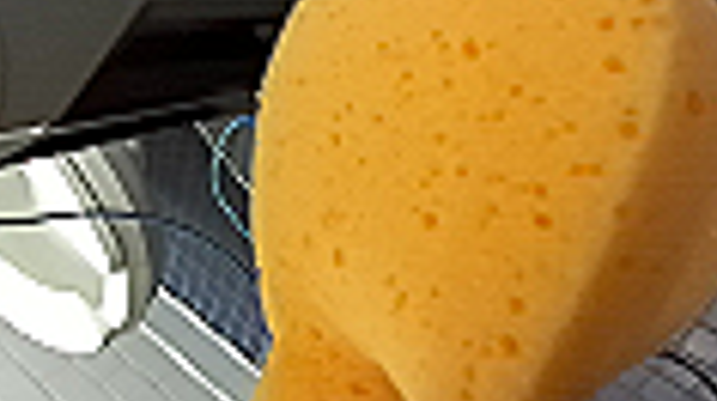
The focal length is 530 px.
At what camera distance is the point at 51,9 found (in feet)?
0.755

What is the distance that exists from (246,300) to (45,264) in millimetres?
466

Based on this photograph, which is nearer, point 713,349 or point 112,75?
point 112,75

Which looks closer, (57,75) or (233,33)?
(57,75)

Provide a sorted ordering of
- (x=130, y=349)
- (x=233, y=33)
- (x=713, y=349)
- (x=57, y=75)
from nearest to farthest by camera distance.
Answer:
(x=57, y=75)
(x=233, y=33)
(x=713, y=349)
(x=130, y=349)

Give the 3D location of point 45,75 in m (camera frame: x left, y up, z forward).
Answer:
(0.131, 0.052, 0.225)

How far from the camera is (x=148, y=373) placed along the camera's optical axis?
120.5cm

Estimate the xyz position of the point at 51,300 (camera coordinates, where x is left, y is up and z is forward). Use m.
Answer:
(0.456, -0.149, 0.805)

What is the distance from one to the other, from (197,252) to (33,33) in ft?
3.570

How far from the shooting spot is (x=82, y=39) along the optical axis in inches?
9.42

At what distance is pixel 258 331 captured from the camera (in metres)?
1.226

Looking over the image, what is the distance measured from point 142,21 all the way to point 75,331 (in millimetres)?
649

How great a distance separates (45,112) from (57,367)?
3.751ft

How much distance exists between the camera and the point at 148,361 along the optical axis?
1.227m

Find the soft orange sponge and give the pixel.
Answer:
(519, 173)

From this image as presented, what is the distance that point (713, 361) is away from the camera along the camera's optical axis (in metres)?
0.720

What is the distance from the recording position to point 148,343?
1267 millimetres

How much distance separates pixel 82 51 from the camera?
0.783 feet
